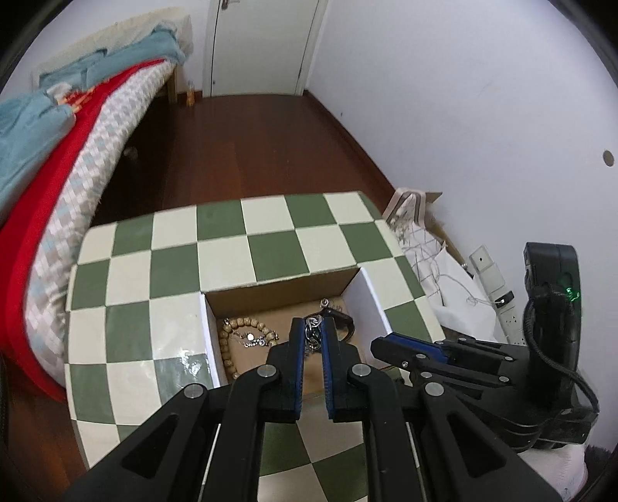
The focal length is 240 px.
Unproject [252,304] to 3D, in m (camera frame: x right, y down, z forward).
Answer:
(-0.067, 0.049, 0.263)

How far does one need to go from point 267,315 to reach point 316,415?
0.14 m

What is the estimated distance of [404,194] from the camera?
726 mm

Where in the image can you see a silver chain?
[313,331]

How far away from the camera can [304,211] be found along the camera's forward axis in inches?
15.76

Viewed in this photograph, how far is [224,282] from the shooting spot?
29.9 centimetres

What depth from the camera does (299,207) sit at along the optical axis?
1.320ft

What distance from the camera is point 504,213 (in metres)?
0.61

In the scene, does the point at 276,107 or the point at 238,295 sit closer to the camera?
the point at 238,295

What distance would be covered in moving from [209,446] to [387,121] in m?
1.37

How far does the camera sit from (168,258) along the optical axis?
11.68 inches

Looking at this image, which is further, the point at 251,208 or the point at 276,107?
the point at 276,107

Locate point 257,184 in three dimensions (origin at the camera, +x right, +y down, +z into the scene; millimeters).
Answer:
(-257, -371, 1073)

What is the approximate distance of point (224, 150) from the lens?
3.874 ft

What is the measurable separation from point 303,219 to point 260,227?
0.07 m

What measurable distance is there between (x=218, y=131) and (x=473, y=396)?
1653 mm

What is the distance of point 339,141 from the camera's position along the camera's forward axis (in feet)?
4.91

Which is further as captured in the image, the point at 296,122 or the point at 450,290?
the point at 296,122
